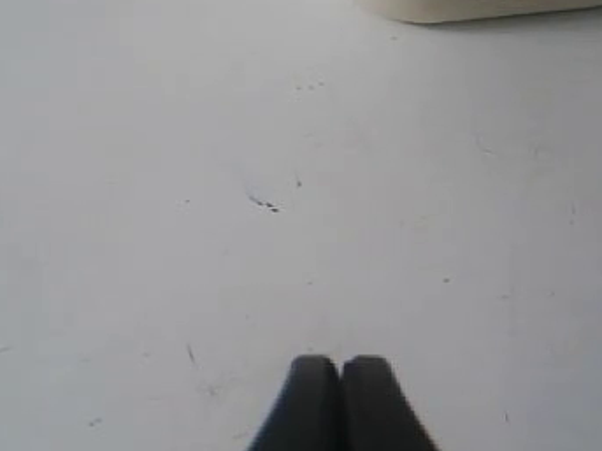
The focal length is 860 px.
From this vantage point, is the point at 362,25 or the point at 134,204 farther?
the point at 362,25

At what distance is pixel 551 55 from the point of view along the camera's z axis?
1.222 feet

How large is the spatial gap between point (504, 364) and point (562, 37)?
18.0cm

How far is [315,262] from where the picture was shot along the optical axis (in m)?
0.300

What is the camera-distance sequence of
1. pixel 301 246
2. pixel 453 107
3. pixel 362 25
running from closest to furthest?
pixel 301 246 → pixel 453 107 → pixel 362 25

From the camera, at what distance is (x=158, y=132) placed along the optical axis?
35.8cm

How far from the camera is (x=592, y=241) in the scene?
295 mm

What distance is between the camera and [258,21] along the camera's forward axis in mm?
410

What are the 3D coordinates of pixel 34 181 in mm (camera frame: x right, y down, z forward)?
(-104, -17, 343)

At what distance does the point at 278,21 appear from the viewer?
0.410 metres

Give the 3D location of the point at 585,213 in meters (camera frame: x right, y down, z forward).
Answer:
(0.101, -0.004, 0.304)

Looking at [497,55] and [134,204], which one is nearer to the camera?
[134,204]

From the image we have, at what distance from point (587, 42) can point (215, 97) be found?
16.6 centimetres

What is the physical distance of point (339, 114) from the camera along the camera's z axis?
14.01 inches

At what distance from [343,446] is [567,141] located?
26.6cm

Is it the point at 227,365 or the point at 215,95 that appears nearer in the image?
the point at 227,365

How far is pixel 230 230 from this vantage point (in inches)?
12.38

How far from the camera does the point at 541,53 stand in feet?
1.224

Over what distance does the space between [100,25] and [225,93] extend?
8.9 centimetres

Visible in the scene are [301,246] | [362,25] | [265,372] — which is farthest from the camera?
[362,25]

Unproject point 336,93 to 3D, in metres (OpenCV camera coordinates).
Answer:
(0.015, -0.056, 0.365)

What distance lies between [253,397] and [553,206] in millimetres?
128
